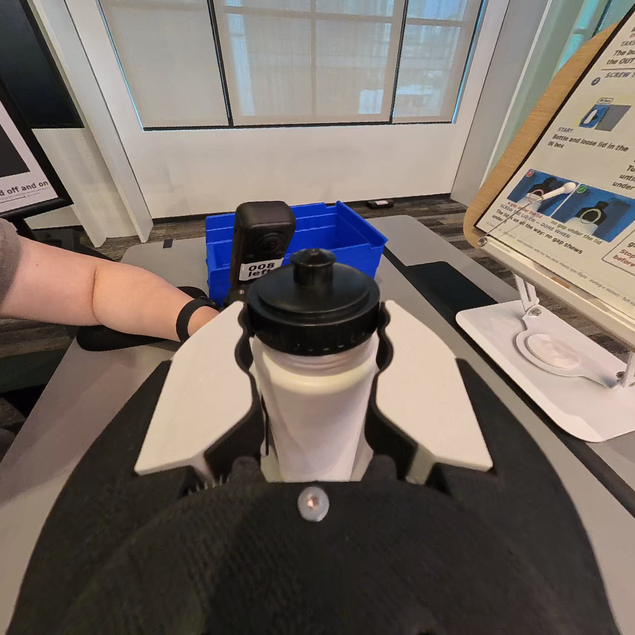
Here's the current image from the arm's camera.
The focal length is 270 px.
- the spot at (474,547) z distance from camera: 45 millimetres
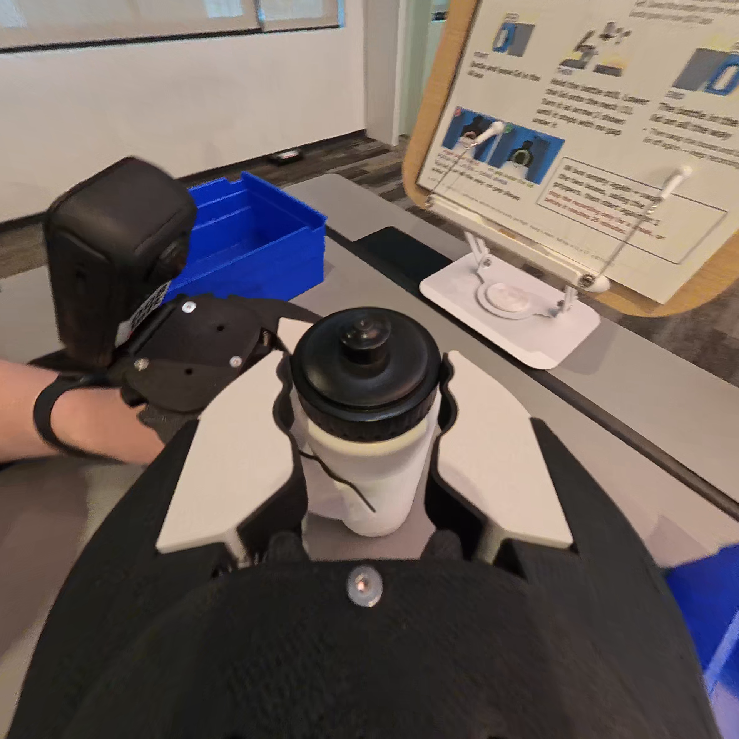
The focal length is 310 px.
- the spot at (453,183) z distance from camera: 349 millimetres
